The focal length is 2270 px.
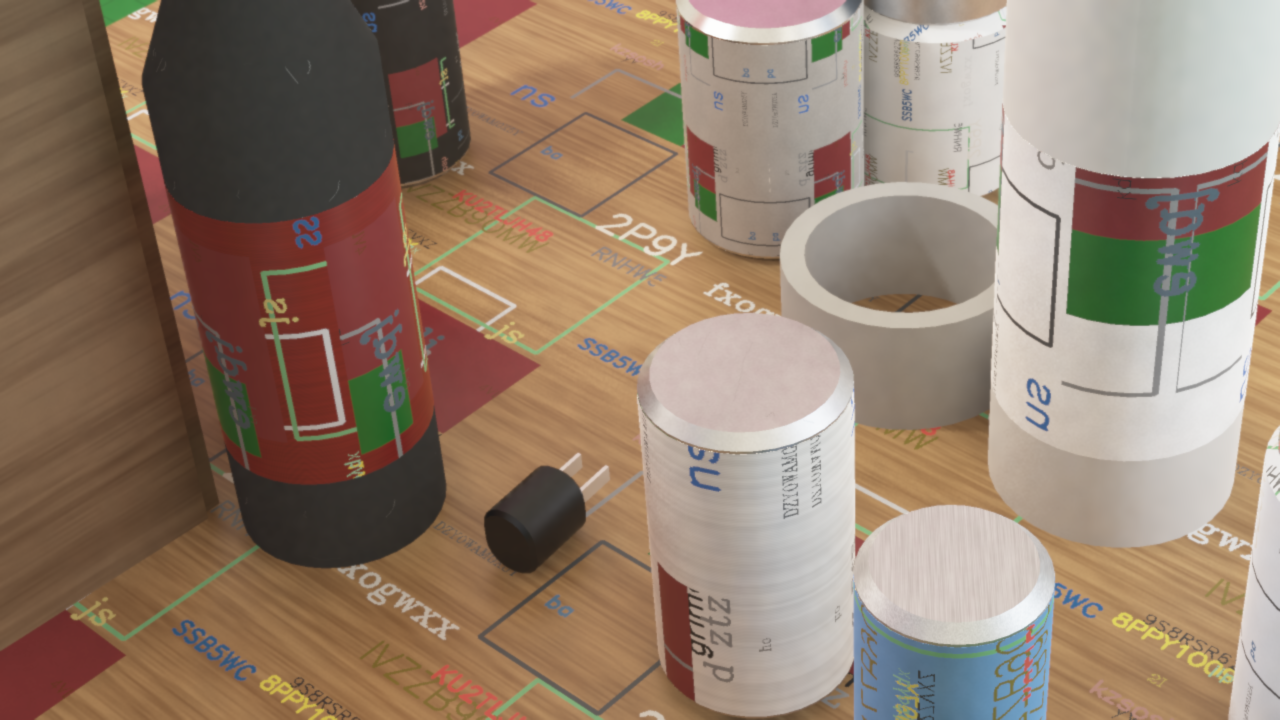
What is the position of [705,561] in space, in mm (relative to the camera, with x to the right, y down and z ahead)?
(20, 62, 698)

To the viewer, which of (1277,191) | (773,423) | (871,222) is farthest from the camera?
(1277,191)

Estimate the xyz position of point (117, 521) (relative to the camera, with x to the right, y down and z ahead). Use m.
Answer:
(-0.185, 0.057, 0.804)

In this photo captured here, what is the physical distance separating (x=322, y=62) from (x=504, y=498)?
177 mm

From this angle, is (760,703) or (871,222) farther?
(871,222)

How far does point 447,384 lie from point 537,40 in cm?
26.3

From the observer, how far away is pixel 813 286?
84.4 centimetres

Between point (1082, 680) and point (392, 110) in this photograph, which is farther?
point (392, 110)

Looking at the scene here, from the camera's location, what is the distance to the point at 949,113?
92.8 centimetres

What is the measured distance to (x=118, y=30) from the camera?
1.128 m

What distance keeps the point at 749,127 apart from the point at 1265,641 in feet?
1.048

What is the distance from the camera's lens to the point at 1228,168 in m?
0.701

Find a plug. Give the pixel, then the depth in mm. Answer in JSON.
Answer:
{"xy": [540, 515], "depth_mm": 790}

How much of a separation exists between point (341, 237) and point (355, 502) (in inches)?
4.32

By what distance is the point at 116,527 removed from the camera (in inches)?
31.68

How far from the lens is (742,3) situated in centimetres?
88.9

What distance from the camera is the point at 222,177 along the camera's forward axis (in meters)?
0.709

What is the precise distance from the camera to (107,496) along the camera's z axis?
2.610 ft
